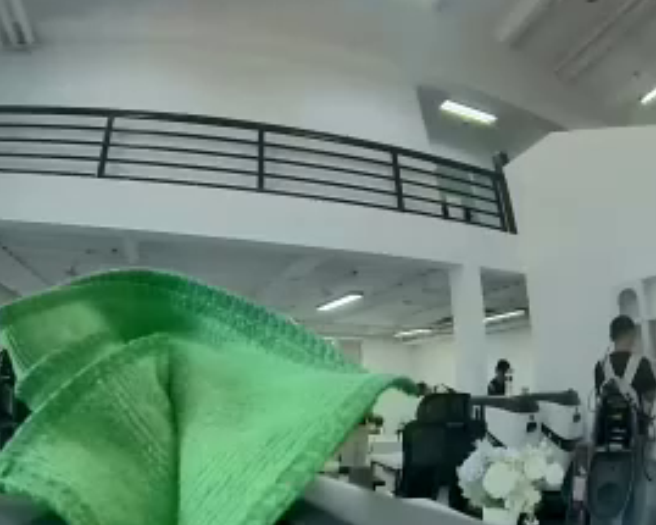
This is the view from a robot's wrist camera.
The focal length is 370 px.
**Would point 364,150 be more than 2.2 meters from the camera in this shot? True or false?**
True

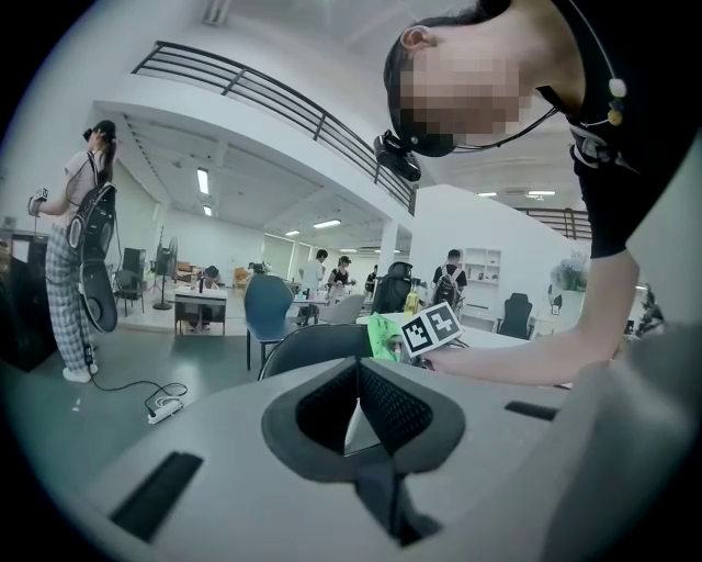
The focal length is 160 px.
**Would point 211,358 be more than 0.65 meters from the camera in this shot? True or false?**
True

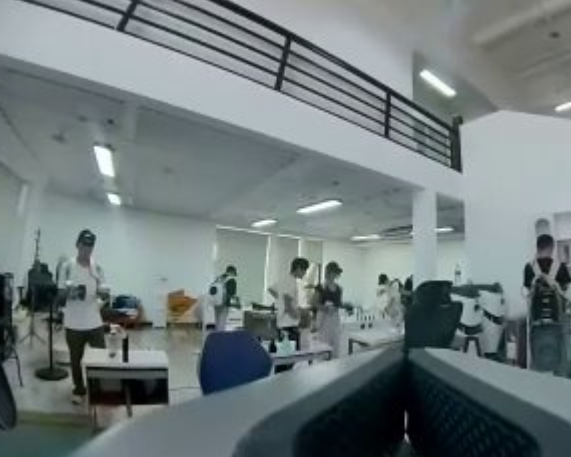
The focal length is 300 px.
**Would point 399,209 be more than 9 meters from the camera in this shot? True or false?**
False

